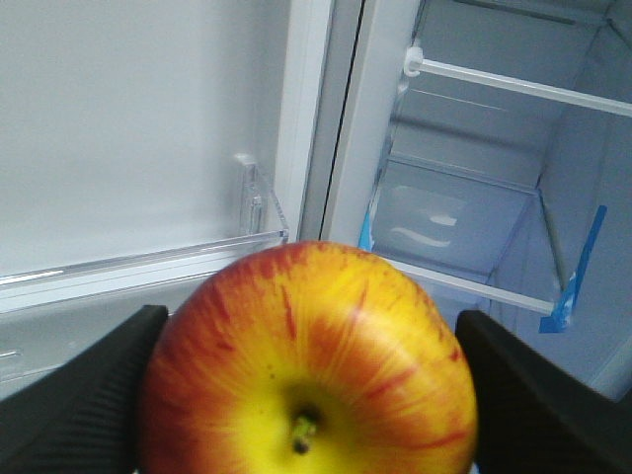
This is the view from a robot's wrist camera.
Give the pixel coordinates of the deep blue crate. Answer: deep blue crate not found
20cm: is pixel (420, 288) farther than that from the camera? Answer: no
Can you see the open fridge? Answer: yes
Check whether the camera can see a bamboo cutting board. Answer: no
If I'm looking through this camera, how far away is the apple at (326, 346)? Give it in centimeters. Digits only. Answer: 8.8
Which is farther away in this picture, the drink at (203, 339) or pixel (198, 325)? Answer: not in this picture
